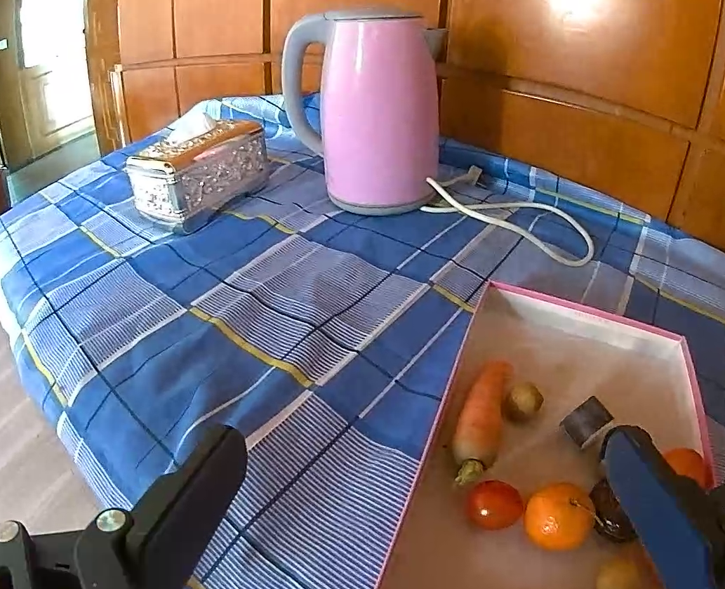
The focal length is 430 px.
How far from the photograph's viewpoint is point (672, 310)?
0.366 meters

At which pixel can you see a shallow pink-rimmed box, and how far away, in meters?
(577, 311), 0.327 meters

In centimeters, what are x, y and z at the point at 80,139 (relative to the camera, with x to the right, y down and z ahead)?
(-214.7, -113.2, 256.3)

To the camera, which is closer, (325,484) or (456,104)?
(325,484)

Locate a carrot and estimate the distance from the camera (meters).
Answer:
[482, 409], 0.245 meters

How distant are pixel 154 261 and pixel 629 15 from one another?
0.640 meters

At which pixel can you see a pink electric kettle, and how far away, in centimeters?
(377,111), 44.4 centimeters

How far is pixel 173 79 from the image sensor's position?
0.968 meters

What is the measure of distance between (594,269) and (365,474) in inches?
12.82

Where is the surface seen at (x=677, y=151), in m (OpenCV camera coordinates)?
(0.399, -0.190, 0.424)

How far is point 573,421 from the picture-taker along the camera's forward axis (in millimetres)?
238

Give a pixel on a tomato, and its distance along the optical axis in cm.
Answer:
(494, 505), 20.0 cm

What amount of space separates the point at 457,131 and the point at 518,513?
0.550 meters

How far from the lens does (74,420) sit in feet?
0.941

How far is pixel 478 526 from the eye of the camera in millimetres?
205

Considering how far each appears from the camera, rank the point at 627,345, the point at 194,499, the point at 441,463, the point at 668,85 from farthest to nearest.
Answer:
the point at 668,85 → the point at 627,345 → the point at 441,463 → the point at 194,499

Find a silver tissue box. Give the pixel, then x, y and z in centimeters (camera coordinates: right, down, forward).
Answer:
[196, 174], at (-20.5, -14.3, 48.2)

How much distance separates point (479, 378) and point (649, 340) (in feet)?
0.552

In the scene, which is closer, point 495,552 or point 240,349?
point 495,552

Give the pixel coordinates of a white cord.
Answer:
(530, 238)

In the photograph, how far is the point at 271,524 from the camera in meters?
0.221

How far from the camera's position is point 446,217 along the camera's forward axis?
1.651 feet

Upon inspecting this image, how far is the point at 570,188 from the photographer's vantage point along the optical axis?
1.744 ft
